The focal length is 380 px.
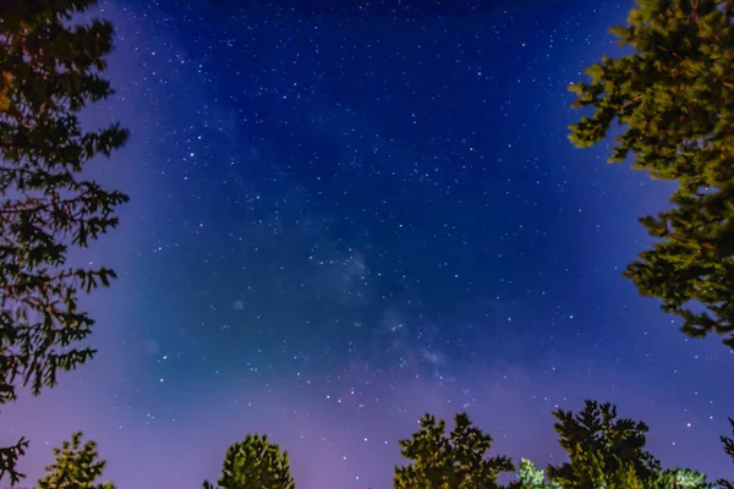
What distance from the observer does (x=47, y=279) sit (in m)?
8.76

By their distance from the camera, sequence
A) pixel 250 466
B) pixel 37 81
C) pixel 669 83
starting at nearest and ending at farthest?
1. pixel 37 81
2. pixel 669 83
3. pixel 250 466

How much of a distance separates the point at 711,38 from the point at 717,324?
579 centimetres

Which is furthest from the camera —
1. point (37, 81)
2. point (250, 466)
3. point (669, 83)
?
point (250, 466)

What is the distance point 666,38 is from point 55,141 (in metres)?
14.0

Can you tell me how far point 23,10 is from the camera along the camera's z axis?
554cm

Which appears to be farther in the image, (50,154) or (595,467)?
(595,467)

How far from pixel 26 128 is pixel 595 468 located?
68.4 feet

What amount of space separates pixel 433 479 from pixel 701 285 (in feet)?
39.0

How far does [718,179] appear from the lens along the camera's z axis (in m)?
7.35

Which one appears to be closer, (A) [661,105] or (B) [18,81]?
(B) [18,81]

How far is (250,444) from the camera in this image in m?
14.4

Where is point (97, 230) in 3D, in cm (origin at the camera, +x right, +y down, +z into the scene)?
(-683, -36, 952)

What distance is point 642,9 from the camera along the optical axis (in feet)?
28.2

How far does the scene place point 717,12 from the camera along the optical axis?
7902mm

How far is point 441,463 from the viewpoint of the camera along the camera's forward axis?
50.7ft

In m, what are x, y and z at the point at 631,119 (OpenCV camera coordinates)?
(6.44, -3.05, 9.15)

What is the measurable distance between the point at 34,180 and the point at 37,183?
5.0 inches

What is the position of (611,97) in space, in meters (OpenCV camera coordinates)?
(5.93, -3.58, 9.15)

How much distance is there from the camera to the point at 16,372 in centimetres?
850

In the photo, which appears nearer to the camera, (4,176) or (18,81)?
(18,81)

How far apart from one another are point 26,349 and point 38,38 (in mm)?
6642

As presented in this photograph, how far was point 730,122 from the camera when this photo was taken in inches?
286
